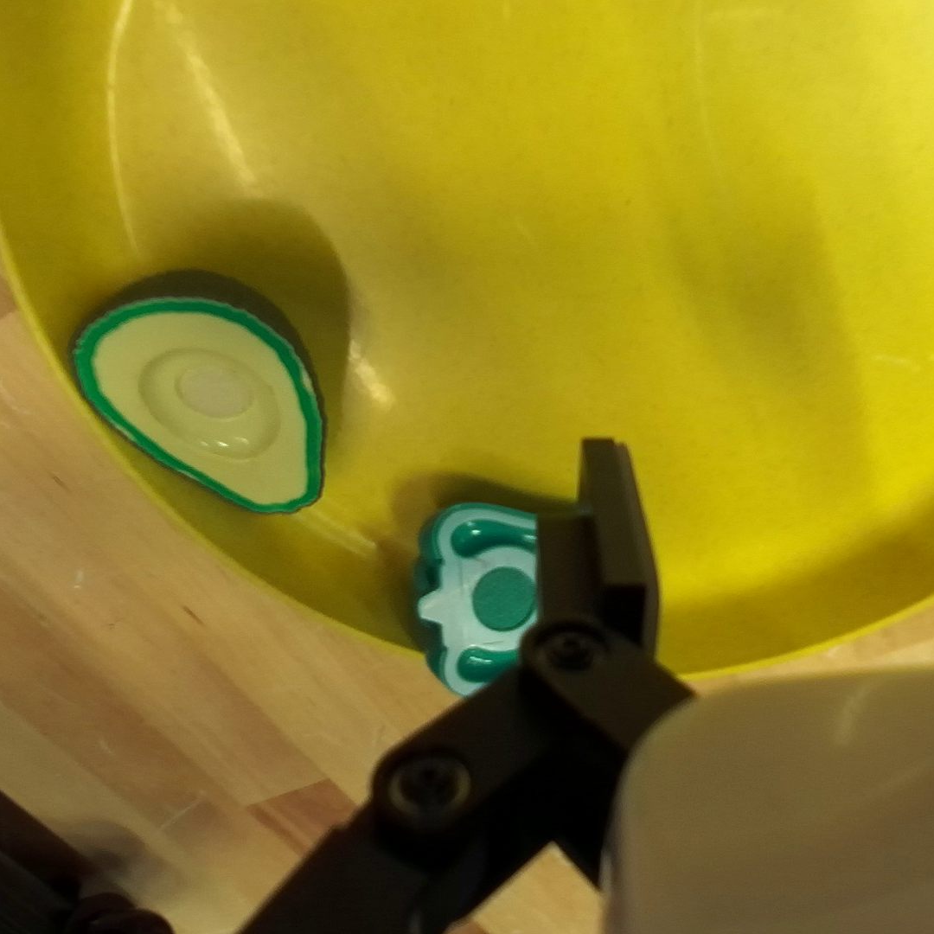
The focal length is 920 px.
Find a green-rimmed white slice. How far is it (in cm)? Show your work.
Position in the image: (190, 361)
Endpoints: (98, 317), (323, 440)
Apparent span = √((323 − 98)² + (440 − 317)²) = 256 px
Actual span ≈ 5.2 cm
Distance = focal length × actual span / apparent span = 920 × 5.2 / 256 = 18.7 cm
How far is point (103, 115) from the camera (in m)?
0.185
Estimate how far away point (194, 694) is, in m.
0.289
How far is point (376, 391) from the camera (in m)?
0.223
